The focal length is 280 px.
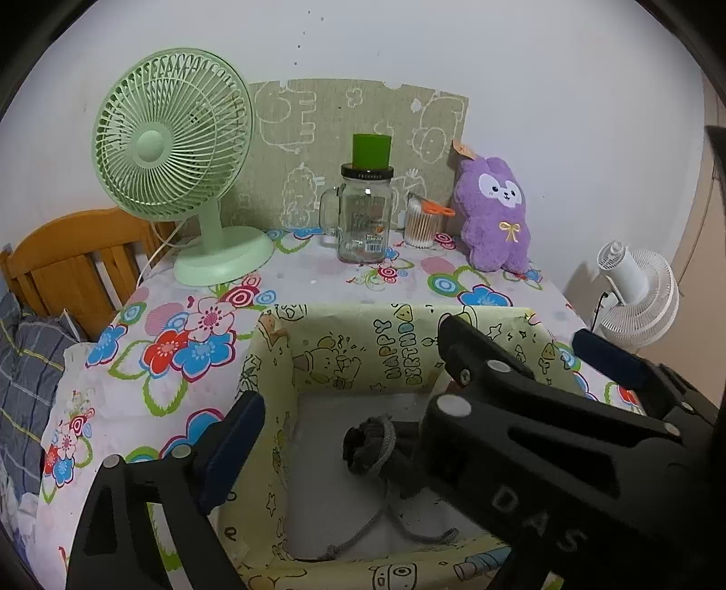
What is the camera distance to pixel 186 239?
466 millimetres

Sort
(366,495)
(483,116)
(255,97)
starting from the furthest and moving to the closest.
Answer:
(483,116)
(255,97)
(366,495)

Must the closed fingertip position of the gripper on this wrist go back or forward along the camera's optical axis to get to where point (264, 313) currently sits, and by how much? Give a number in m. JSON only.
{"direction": "forward", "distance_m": 0.031}

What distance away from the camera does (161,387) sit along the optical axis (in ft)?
0.71

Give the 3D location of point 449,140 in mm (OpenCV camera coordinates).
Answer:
(151, -321, 417)

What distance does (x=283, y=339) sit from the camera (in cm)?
17.3

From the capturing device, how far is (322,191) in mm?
466

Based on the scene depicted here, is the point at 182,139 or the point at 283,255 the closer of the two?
the point at 182,139

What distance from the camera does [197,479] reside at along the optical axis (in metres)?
0.06

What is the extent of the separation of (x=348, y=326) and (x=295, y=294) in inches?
7.37

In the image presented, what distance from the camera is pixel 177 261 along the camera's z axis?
0.36 meters

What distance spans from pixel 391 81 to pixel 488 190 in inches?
9.82

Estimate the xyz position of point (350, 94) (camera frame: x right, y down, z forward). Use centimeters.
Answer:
(-2.7, -36.9, 35.4)

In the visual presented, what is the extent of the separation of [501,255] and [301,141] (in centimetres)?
38.4

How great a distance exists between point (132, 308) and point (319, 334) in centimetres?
32.6

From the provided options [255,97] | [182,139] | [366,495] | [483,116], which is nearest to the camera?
[366,495]

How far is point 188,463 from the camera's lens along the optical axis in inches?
2.47

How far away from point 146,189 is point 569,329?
1.877 feet

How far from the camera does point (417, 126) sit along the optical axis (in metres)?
0.40

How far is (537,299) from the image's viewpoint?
0.38 meters

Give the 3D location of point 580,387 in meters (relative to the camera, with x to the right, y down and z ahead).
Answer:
(0.132, 0.043, 0.131)

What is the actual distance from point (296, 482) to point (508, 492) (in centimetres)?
16.4

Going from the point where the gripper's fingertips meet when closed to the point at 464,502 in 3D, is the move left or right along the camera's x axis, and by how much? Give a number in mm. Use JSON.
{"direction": "right", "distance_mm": 24}

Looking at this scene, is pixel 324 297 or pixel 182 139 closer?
pixel 182 139

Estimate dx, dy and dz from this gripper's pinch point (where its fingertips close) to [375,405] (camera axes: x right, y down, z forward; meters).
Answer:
(0.008, 0.036, 0.085)

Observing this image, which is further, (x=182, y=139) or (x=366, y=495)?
(x=182, y=139)

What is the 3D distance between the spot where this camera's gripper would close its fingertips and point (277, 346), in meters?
0.07
